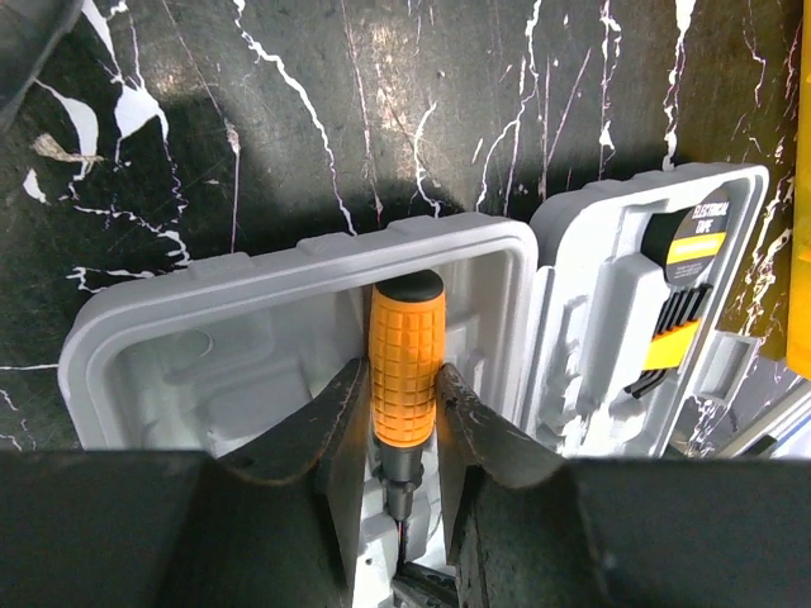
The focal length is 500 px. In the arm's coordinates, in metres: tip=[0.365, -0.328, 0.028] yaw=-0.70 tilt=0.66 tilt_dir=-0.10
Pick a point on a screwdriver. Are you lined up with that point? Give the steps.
Screwdriver: at (407, 328)
Where the gripper would land if lowered vertically: (401, 372)
Gap right in the picture: about -0.004 m
Gap up in the picture: about 0.022 m
Picture right, in the arm's axes = (cos(yaw), sin(yaw)) = (cos(-0.70), sin(-0.70)) = (0.765, -0.644)
Picture up, in the arm's axes = (-sin(yaw), cos(yaw)) = (0.644, 0.765)
Move = gap right * picture right + gap up * picture up = -0.004 * (0.765, -0.644) + 0.022 * (0.644, 0.765) = (0.011, 0.019) m
Goal = tip + move = (0.365, -0.328) + (0.011, 0.019) = (0.376, -0.309) m
Distance to move = sqrt(0.011^2 + 0.019^2) = 0.022 m
Lined up (within 0.02 m)? 0.022 >= 0.02, so no
